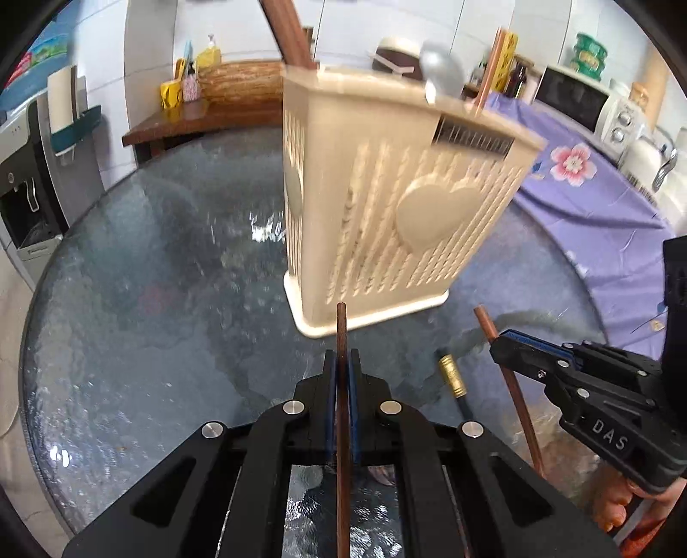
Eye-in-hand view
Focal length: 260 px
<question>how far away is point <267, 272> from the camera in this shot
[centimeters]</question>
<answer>~21 centimeters</answer>
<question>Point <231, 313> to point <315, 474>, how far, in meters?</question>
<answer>~0.13 meters</answer>
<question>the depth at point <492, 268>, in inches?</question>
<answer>~11 inches</answer>
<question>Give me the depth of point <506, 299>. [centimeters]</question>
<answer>~24 centimeters</answer>
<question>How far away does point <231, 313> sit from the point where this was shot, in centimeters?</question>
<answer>~18 centimeters</answer>
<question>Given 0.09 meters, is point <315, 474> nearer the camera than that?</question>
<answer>no</answer>
